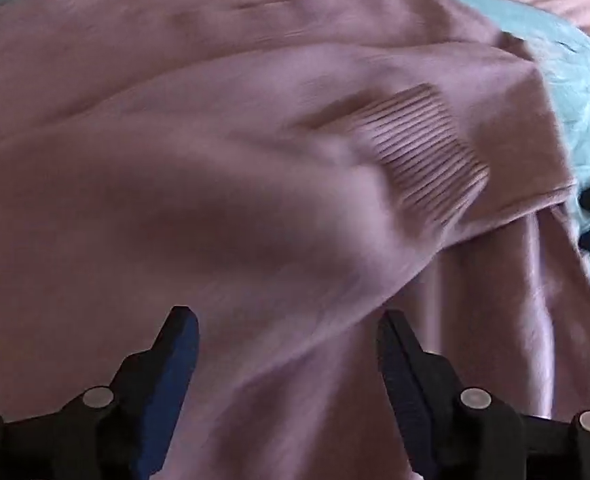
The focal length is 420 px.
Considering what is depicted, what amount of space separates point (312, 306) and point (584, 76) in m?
0.455

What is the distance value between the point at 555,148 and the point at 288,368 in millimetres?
261

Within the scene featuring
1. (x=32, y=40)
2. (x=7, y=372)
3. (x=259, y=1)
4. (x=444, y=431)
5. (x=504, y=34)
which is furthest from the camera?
(x=504, y=34)

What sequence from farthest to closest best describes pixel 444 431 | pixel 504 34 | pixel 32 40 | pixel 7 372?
pixel 504 34 → pixel 32 40 → pixel 7 372 → pixel 444 431

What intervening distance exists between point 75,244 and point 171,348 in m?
0.080

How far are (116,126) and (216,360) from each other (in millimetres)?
107

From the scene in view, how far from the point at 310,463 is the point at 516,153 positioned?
0.248m

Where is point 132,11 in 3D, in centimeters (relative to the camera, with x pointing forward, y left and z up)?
(21.3, 9.9, 13.6)

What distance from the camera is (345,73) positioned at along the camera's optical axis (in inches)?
9.53

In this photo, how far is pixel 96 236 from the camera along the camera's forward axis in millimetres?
151

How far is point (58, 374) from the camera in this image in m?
0.129

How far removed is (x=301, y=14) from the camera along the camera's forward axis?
0.815ft

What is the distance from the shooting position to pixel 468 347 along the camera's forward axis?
21.2 cm

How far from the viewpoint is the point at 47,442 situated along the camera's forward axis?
66mm

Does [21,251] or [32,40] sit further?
[32,40]

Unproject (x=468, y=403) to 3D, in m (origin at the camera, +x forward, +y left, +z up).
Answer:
(0.073, -0.034, -0.032)

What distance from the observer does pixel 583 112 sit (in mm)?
356

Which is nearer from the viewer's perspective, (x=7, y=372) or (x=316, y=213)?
(x=7, y=372)

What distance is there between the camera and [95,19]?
202 millimetres

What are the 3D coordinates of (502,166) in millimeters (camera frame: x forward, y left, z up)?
(269, -147, 50)

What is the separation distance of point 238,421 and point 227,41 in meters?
0.201

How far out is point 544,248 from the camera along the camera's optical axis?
0.902ft

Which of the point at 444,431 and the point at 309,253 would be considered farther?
the point at 309,253
